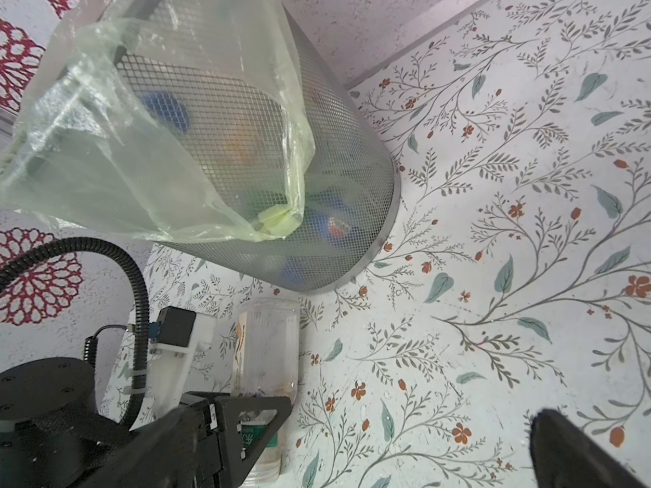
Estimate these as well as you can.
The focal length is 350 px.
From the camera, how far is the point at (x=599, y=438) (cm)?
20.9 centimeters
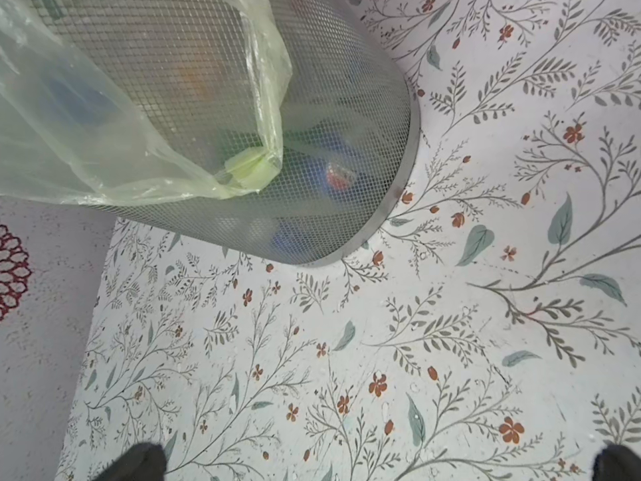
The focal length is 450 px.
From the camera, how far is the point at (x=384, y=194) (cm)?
36.3 centimeters
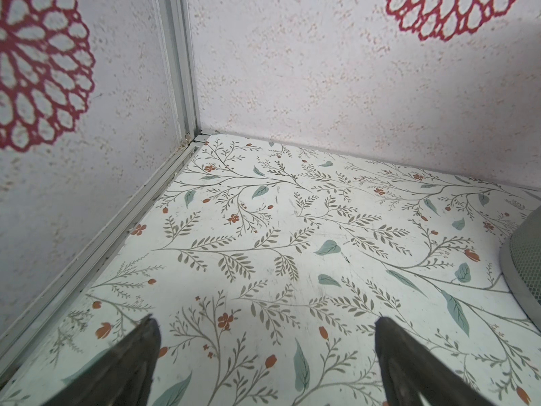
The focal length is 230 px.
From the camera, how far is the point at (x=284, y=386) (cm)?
16.8 centimeters
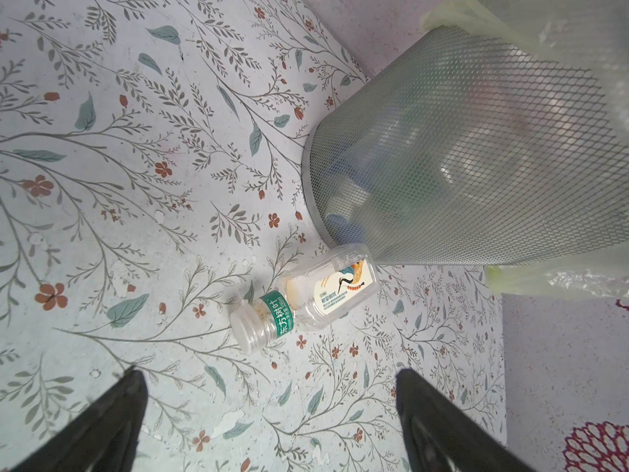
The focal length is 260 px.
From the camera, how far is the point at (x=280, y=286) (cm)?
28.1 centimeters
